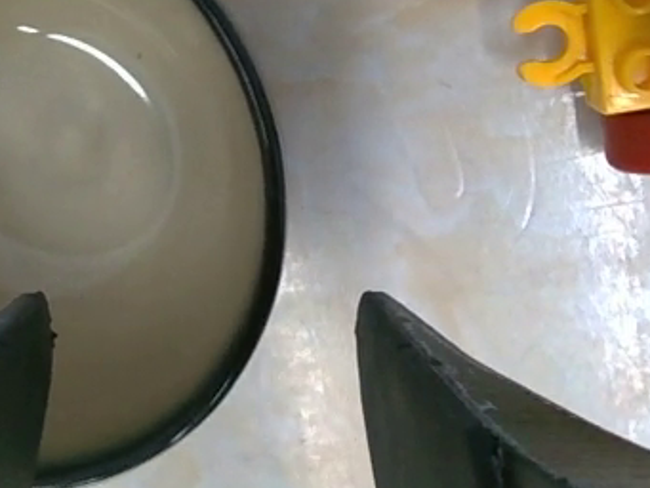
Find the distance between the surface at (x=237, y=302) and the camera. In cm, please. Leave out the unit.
15.4

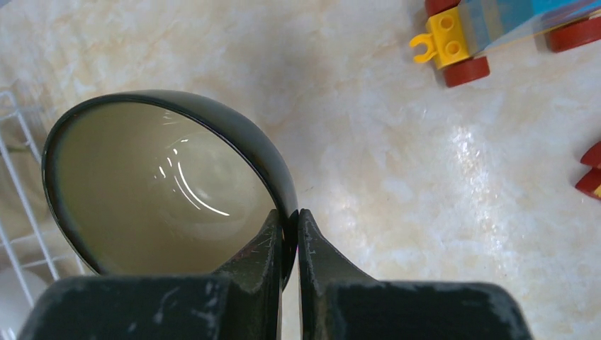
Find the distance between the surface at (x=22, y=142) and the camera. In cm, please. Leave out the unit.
30.0

